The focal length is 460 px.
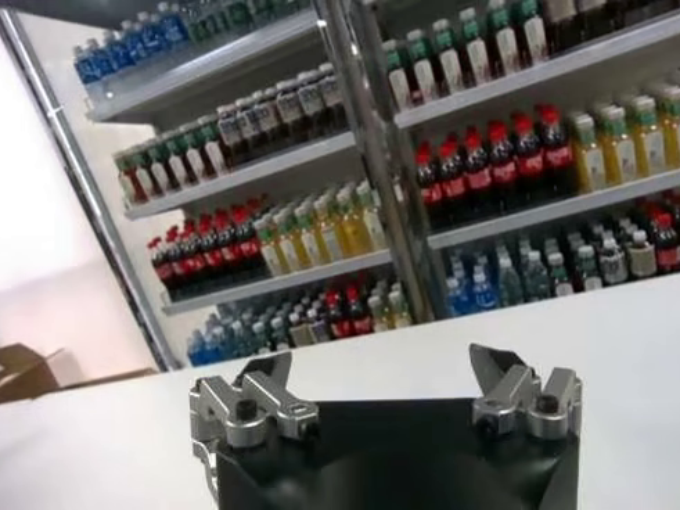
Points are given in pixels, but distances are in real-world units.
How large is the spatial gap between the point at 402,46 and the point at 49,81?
1.903 m

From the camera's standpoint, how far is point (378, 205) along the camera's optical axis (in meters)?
1.252

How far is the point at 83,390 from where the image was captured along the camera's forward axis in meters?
0.872

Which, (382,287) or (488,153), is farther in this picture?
(382,287)

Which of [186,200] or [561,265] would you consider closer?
[561,265]

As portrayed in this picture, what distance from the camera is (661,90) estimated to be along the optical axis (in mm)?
1136

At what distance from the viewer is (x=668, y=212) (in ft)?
3.928

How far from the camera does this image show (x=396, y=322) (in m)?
1.440

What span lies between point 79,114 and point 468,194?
78.55 inches

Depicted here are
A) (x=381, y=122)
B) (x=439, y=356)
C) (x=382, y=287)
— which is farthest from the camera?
(x=382, y=287)

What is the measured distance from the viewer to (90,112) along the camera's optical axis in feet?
5.317

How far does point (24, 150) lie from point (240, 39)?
167.2 centimetres

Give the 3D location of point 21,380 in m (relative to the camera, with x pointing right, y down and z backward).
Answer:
(-1.809, 0.714, -2.713)

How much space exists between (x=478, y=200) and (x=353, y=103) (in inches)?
17.36

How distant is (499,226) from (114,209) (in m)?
1.965

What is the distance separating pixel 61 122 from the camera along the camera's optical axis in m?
2.328

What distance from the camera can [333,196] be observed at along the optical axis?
1495 millimetres

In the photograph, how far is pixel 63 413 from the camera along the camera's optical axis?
80.6cm

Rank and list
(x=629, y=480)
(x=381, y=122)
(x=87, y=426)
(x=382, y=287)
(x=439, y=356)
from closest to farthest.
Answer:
(x=629, y=480) < (x=439, y=356) < (x=87, y=426) < (x=381, y=122) < (x=382, y=287)

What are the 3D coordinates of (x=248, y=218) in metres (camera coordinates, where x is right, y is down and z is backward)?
(-0.301, -0.122, -1.553)

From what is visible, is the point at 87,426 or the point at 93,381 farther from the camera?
the point at 93,381

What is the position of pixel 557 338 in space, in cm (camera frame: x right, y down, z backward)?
(24.6, 9.4, -50.0)

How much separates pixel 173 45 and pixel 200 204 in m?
0.596
